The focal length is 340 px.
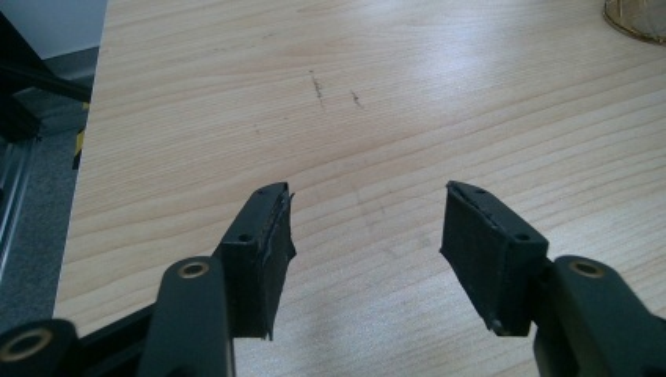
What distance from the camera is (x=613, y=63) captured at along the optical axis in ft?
0.69

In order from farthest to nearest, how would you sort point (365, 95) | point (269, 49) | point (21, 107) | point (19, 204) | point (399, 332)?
point (21, 107) → point (19, 204) → point (269, 49) → point (365, 95) → point (399, 332)

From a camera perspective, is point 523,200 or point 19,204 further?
point 19,204

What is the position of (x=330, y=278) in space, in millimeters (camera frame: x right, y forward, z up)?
(-1, 151, -40)

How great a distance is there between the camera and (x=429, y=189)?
17.2cm

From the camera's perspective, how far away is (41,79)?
3.544ft

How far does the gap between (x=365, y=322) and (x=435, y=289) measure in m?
0.03

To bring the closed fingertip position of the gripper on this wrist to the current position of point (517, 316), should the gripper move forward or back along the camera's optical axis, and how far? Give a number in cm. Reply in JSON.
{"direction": "back", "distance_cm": 3.8}

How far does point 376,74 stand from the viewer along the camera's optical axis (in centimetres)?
22.5

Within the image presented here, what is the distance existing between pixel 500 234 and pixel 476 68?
181 mm

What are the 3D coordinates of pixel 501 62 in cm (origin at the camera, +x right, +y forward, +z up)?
(11.0, 22.2, 8.3)

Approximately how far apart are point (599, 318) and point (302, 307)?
110 millimetres

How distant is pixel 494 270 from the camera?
0.08 meters

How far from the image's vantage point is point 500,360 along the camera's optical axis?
12.7cm

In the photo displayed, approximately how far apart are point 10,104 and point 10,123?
67mm

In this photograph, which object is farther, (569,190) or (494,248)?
(569,190)

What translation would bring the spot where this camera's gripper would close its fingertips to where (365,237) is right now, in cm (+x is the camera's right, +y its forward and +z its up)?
(0.5, 4.7, -1.6)

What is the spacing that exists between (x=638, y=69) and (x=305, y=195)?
0.22m

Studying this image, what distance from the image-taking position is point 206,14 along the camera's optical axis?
28.9cm

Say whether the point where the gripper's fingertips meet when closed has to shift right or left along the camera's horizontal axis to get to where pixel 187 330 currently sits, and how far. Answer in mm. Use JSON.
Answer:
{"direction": "left", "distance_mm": 33}

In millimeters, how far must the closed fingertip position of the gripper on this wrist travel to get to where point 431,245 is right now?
58

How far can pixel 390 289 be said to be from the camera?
0.479ft

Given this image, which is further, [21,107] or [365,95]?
[21,107]

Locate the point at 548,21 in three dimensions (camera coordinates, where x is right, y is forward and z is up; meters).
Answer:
(0.154, 0.242, 0.120)

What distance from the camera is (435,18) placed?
25.6 centimetres

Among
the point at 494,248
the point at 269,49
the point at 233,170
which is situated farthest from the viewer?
the point at 269,49

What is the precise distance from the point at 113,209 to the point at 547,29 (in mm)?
301
